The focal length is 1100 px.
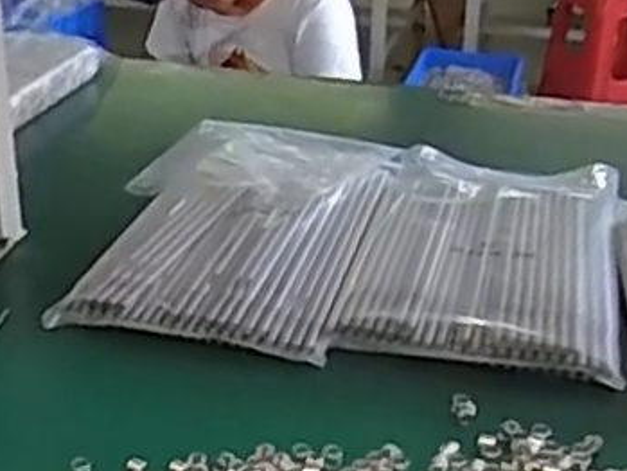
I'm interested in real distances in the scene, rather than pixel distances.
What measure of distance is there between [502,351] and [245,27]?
4.730ft

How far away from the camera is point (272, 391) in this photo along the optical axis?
0.669 metres

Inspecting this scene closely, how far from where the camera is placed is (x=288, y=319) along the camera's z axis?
72.4cm

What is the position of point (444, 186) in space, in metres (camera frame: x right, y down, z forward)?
(0.109, -0.041, 0.911)

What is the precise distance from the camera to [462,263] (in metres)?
0.794

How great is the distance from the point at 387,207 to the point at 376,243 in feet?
0.218

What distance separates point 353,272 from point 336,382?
0.118 metres

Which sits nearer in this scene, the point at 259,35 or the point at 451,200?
the point at 451,200

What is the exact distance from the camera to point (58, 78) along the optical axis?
1133 millimetres

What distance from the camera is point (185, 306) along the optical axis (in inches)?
28.72

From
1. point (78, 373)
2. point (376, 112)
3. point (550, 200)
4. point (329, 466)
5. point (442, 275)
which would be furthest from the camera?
point (376, 112)

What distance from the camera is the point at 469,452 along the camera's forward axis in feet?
1.985

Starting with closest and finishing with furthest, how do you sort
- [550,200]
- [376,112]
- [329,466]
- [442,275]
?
[329,466], [442,275], [550,200], [376,112]

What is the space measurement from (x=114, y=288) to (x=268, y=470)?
21.3cm

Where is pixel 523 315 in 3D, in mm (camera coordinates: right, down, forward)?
(140, 53, 731)

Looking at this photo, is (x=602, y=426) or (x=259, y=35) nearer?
(x=602, y=426)

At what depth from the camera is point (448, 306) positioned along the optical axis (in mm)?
740

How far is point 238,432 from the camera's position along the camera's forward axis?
0.626 metres

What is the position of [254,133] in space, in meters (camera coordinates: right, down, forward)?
(-0.054, -0.092, 0.997)

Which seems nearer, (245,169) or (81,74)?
(245,169)

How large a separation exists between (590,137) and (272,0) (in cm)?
98.7

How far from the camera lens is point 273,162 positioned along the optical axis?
92.1cm

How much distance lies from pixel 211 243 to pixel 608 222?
0.314 meters
